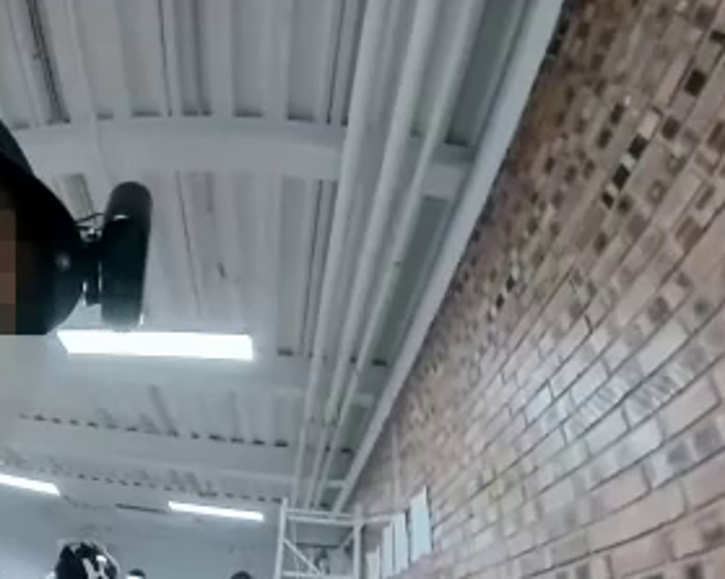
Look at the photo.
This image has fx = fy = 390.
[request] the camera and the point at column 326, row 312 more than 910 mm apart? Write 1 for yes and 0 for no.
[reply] 1
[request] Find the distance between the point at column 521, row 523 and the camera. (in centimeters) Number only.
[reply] 85.5
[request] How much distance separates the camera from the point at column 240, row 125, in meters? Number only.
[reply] 1.852
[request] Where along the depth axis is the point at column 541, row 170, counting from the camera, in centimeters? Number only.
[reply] 115.7
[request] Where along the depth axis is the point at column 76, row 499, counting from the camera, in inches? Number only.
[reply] 147.7
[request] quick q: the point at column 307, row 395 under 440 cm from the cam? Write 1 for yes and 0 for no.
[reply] 1
